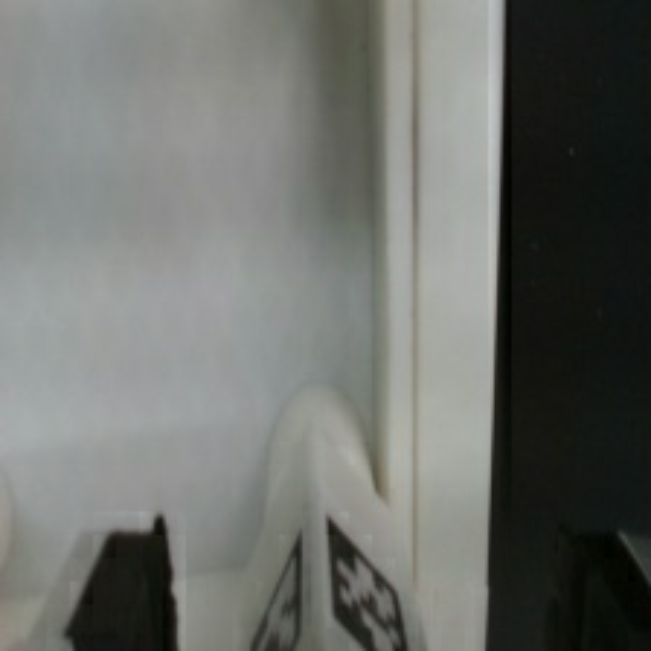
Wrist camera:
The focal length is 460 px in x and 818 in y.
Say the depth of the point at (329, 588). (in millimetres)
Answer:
~92 millimetres
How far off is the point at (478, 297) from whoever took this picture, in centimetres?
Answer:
~12.2 centimetres
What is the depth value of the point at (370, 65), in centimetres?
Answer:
~12.6 centimetres
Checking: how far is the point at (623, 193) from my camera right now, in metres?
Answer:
~0.149 metres
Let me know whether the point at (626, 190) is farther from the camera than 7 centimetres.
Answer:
yes
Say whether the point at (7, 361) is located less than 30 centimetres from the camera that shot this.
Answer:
yes
